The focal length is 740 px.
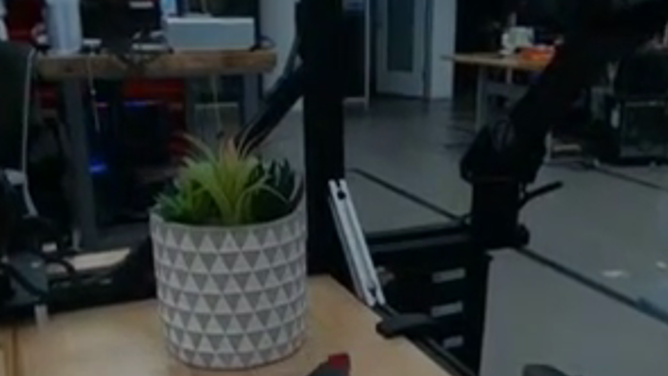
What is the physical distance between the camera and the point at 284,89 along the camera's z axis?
2.617 ft

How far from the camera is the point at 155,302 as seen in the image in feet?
2.564

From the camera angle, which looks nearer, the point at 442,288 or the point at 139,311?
the point at 139,311

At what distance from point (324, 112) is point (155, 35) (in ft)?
7.364

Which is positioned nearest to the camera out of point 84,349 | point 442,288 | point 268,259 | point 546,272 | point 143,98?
point 268,259

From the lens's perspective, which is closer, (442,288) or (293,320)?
(293,320)

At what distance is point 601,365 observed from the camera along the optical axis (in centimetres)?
233.0

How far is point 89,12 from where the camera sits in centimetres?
311.7

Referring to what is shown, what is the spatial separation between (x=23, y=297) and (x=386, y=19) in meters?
5.217

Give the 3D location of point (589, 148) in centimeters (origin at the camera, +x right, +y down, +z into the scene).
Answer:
(187.5, -28.5, 535.1)

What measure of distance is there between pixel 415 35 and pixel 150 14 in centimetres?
292.5

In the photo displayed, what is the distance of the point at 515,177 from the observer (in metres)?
0.916

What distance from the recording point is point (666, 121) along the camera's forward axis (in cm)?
513.2

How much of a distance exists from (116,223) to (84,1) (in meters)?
0.997

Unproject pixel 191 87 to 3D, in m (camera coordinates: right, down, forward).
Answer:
(-0.642, -0.446, 3.435)

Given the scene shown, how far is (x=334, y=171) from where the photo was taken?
2.751 ft

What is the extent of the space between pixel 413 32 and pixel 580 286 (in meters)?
3.123

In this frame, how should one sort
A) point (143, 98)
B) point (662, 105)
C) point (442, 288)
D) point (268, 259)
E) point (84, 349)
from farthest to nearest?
point (662, 105) > point (143, 98) > point (442, 288) > point (84, 349) > point (268, 259)

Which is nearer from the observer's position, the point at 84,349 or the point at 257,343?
the point at 257,343

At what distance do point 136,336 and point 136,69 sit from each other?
6.755 ft

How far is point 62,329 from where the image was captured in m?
0.710

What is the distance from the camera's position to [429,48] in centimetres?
571.5

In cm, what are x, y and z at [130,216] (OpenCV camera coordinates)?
(-96.0, 14.1, 352.7)
